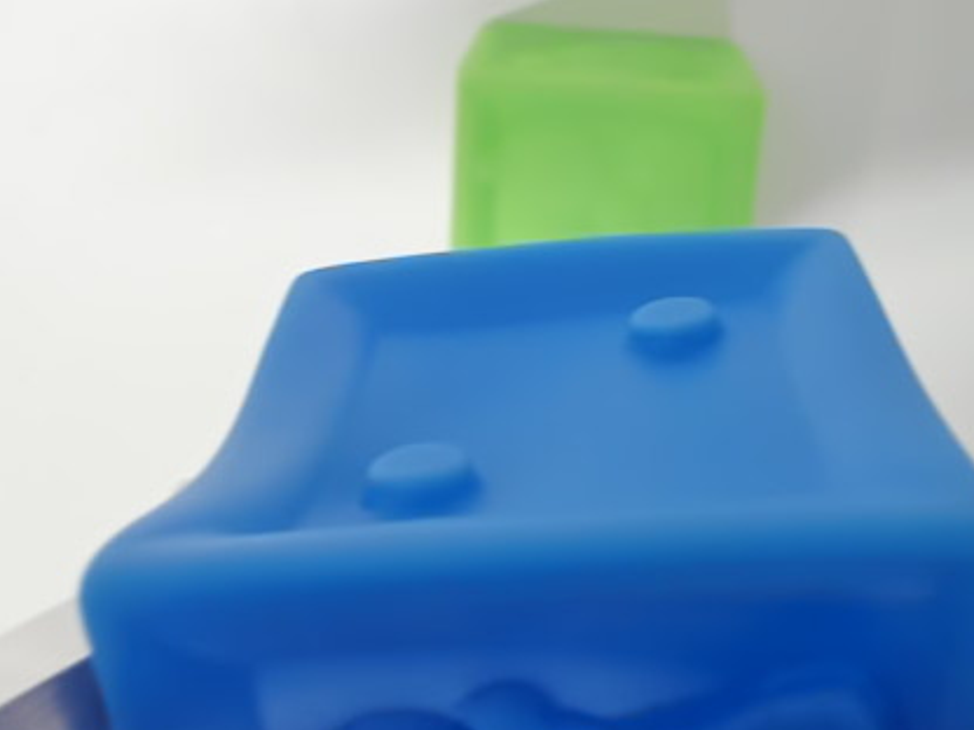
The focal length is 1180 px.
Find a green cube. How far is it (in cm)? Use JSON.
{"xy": [593, 132], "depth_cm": 20.2}
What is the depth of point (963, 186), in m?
0.261
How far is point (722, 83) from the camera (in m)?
0.208
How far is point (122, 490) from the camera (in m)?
0.285
